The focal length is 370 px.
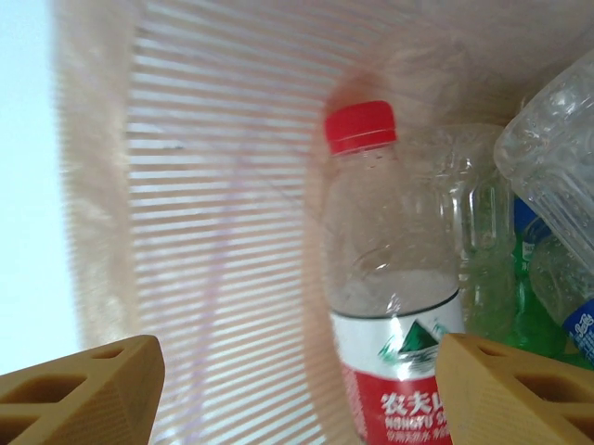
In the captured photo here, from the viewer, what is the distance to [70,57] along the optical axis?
4.35 inches

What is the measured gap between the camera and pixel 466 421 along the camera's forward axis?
0.263 feet

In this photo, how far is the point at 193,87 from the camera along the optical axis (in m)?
0.13

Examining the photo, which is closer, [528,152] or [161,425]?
[528,152]

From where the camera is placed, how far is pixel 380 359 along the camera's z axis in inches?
5.75

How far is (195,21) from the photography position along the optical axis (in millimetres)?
109

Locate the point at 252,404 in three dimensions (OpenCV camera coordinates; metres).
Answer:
(-0.023, 0.092, 0.182)

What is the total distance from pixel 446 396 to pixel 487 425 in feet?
0.06

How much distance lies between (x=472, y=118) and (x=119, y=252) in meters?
0.20

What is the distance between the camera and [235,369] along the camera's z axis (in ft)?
0.58

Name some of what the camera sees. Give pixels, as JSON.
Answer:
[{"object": "red-capped bottle", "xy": [390, 305]}]

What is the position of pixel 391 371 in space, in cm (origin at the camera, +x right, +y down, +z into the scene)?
(3.7, 5.9, 14.4)

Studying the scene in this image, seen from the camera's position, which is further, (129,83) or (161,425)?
(161,425)

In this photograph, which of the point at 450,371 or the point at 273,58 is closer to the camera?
the point at 450,371

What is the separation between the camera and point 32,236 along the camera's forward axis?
12.7 cm

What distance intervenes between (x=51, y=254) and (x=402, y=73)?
0.541ft

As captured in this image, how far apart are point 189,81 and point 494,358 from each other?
122 mm

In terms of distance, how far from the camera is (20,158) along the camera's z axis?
4.67 inches
